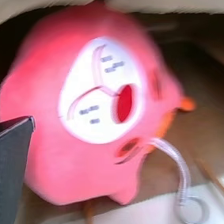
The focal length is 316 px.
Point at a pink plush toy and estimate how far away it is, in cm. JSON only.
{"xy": [88, 101], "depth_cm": 12.9}
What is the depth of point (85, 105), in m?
0.128
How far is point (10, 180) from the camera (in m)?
0.081
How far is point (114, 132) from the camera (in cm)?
13.6
